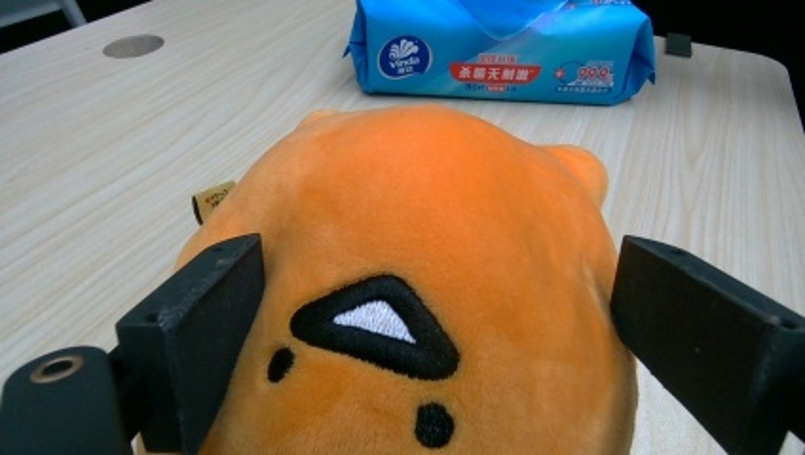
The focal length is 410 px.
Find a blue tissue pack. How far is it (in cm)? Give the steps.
Pixel: (543, 52)
Opposite edges: (346, 53), (654, 53)
Apparent size = 654 - 346 = 308 px
Physical size: about 20.9 cm
Distance from the camera = focal length * physical size / apparent size = 410 * 20.9 / 308 = 27.8 cm
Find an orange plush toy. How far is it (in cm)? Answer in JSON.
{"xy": [431, 345], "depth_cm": 6.9}
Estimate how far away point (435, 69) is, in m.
0.281
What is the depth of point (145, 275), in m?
0.193
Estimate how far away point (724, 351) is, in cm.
6.7
